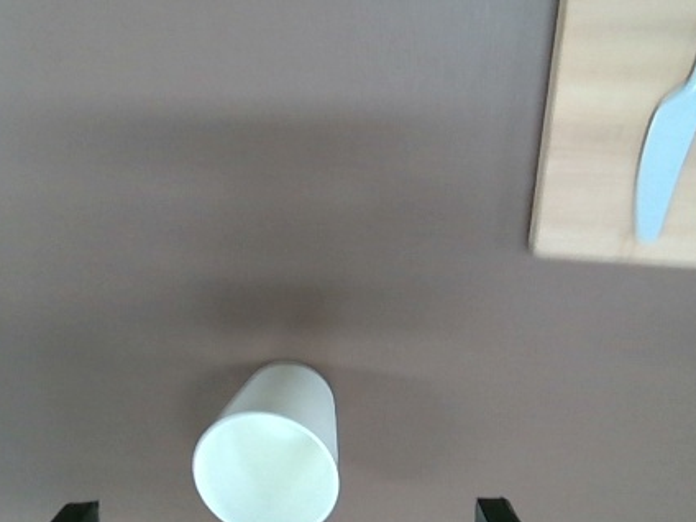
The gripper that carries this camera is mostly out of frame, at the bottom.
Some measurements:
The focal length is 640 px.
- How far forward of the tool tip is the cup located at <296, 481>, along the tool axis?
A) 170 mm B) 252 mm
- A)
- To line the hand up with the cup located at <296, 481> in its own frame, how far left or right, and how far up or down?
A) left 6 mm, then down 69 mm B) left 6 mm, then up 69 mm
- A)
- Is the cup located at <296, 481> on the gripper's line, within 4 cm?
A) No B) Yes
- A)
